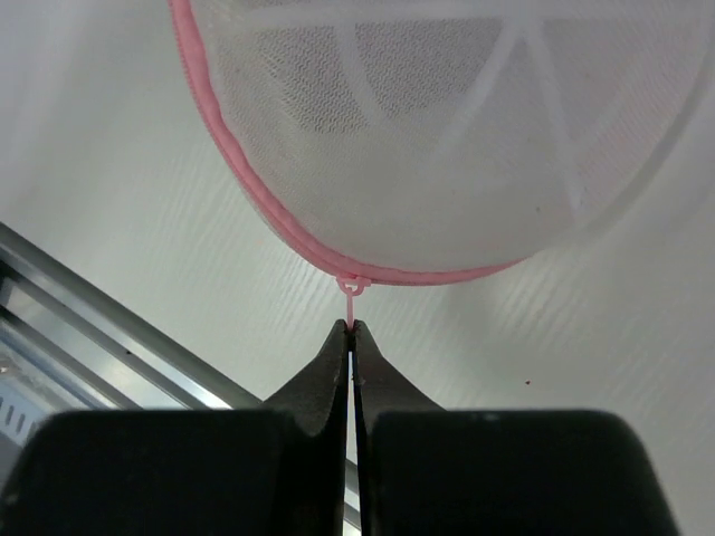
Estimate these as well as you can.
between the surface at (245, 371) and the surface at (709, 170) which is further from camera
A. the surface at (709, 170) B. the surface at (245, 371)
B
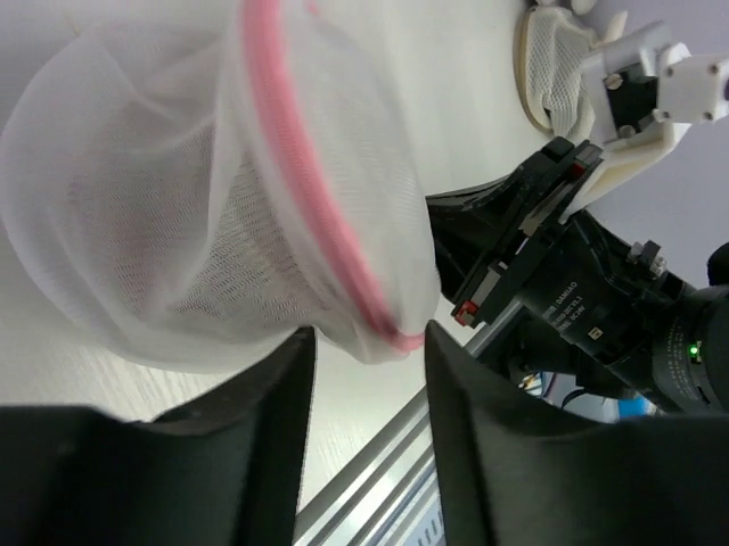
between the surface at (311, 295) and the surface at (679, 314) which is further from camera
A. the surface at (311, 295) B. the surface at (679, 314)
B
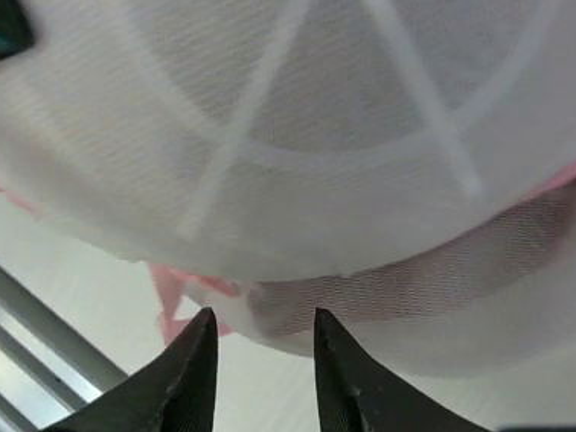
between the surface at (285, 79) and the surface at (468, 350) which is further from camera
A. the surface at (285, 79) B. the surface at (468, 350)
B
